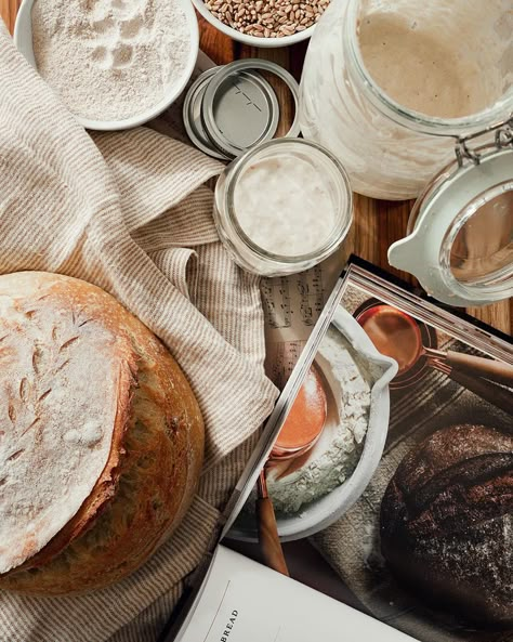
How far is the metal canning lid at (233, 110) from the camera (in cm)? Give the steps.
Edge pixels: (182, 111), (298, 111)
Physical size ≈ 13.3 cm
Apparent size = 298 - 182 = 116 px
Focal length ≈ 730 px
Distance from the camera = focal length × physical size / apparent size = 730 × 13.3 / 116 = 83.7 cm
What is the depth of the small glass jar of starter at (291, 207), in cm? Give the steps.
Edge pixels: (213, 207), (353, 208)
Physical size ≈ 14.5 cm
Apparent size = √((353 - 213)² + (208 - 207)²) = 140 px
Distance from the camera = focal length × physical size / apparent size = 730 × 14.5 / 140 = 75.6 cm
